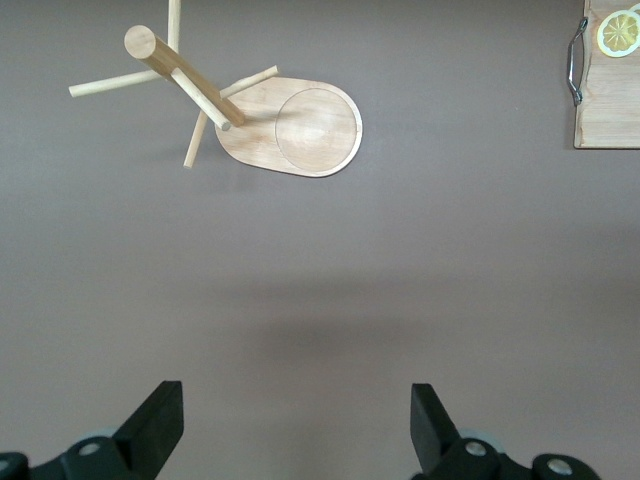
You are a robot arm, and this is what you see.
Question: i need the depth for the spot at pixel (x=416, y=195)
Give it in centimetres. Format: JSON
Answer: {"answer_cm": 58.0}

Question: How far back from the lens is the spot at pixel (x=443, y=344) in centimetres? Format: JSON
Answer: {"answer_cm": 60.9}

Question: Find the depth of the spot at pixel (x=20, y=169). Give it in centimetres. Format: JSON
Answer: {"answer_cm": 59.6}

Question: Tell me if the spot at pixel (x=508, y=115) is beyond 30 cm from the camera. Format: JSON
Answer: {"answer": true}

Question: Judge whether the spot at pixel (x=493, y=178) lies more than 40 cm away from the camera. Format: JSON
Answer: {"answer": true}

Question: how far away is the spot at pixel (x=500, y=208) from the camera in this shot
Give it in centimetres. Format: JSON
Answer: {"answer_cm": 57.8}

Question: So is the spot at pixel (x=265, y=51) further from the camera than 25 cm, would you say? Format: JSON
Answer: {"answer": true}

